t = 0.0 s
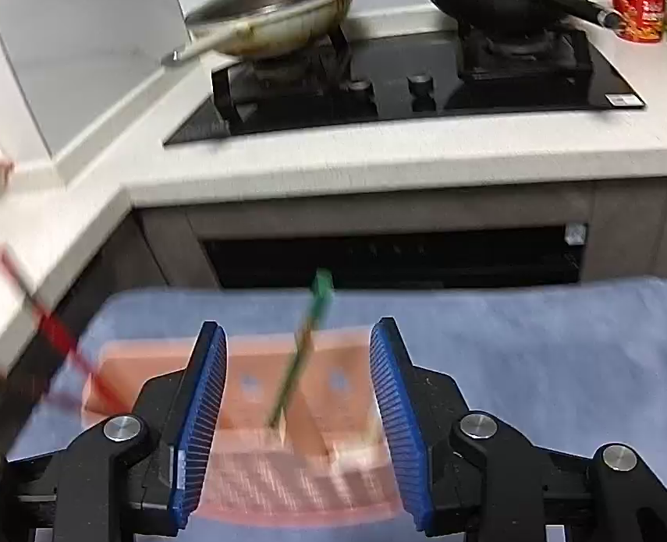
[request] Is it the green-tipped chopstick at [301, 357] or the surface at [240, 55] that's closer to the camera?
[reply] the green-tipped chopstick at [301, 357]
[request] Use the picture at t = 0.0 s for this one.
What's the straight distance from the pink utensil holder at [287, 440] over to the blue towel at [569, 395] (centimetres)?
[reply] 25.2 cm
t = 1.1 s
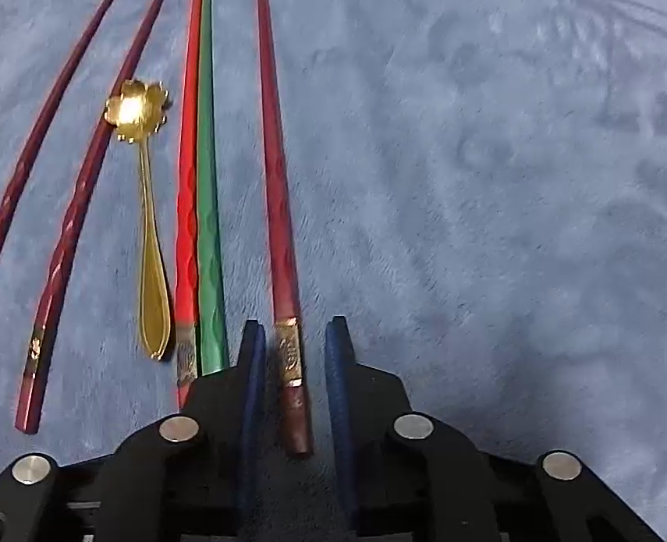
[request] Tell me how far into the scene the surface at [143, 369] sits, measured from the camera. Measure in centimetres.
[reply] 14.6 cm
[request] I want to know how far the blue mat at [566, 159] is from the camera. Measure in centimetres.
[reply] 15.5 cm
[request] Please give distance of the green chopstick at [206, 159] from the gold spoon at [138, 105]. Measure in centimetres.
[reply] 4.1 cm
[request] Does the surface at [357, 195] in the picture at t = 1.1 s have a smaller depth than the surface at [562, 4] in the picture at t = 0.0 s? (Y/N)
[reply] Y
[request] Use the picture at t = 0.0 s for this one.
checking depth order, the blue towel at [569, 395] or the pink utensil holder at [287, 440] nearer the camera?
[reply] the pink utensil holder
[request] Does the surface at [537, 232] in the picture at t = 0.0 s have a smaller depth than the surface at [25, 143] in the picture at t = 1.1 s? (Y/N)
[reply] N
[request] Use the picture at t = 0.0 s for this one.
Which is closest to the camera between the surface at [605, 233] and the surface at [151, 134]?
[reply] the surface at [605, 233]
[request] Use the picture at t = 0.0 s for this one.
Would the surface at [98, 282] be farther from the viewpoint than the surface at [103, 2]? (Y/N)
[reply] N
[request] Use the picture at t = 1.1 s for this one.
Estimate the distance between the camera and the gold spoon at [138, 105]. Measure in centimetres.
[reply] 17.6 cm
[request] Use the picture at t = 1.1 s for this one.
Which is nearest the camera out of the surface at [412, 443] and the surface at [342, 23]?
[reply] the surface at [412, 443]
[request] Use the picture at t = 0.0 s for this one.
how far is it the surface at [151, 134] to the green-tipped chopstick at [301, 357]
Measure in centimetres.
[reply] 69.8 cm
